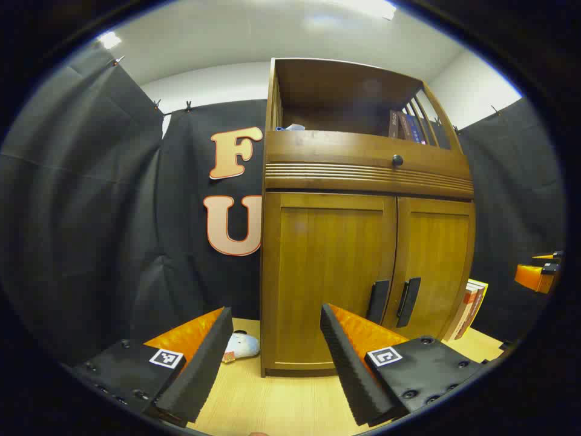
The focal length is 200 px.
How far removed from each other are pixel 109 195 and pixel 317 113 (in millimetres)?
615

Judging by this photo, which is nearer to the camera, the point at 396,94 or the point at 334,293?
the point at 334,293

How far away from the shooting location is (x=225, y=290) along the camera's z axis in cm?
49.4

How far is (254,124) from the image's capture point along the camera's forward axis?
0.550 metres

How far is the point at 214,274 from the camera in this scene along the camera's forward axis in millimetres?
495

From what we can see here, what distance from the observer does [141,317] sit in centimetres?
34.5

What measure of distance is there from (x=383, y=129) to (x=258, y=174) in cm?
39.5

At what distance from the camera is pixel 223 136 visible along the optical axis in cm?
53.3

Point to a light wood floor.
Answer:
(275, 399)

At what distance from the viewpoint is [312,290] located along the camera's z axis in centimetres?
19.9

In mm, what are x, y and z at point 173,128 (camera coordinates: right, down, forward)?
(-401, -363, 524)

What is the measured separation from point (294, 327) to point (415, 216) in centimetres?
21.4

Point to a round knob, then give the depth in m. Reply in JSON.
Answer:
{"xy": [397, 160], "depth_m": 0.206}

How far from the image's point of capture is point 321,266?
202mm

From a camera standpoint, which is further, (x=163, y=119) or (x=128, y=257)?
(x=163, y=119)

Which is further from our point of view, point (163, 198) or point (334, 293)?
point (163, 198)

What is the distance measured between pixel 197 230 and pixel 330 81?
1.859 ft

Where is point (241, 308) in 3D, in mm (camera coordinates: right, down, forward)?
(-137, 300, 495)

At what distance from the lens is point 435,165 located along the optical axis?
0.220m
